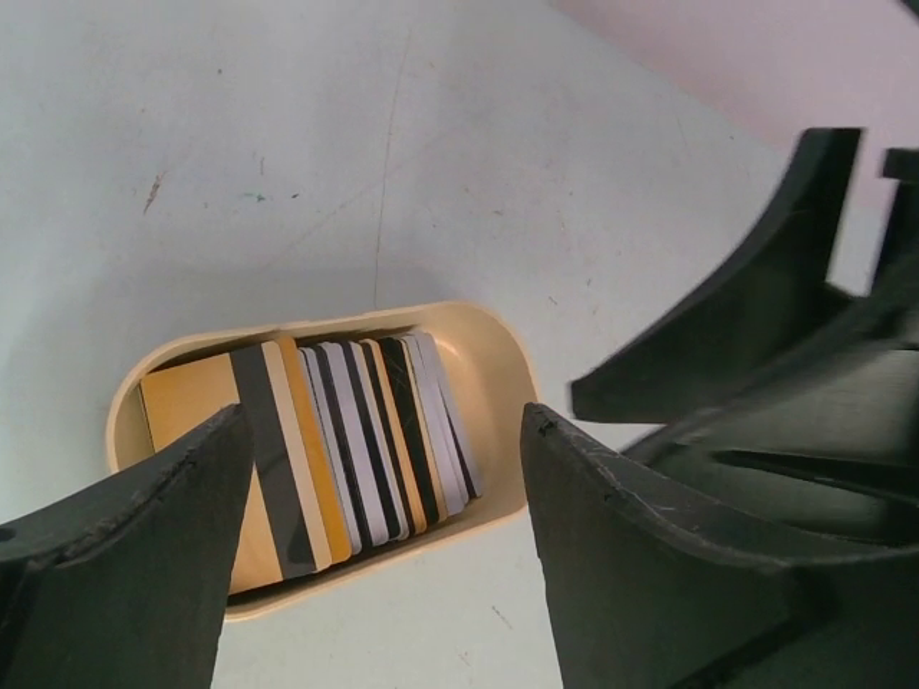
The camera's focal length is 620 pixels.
[INFO] finger-to-card near (306, 352) gap: 112 mm
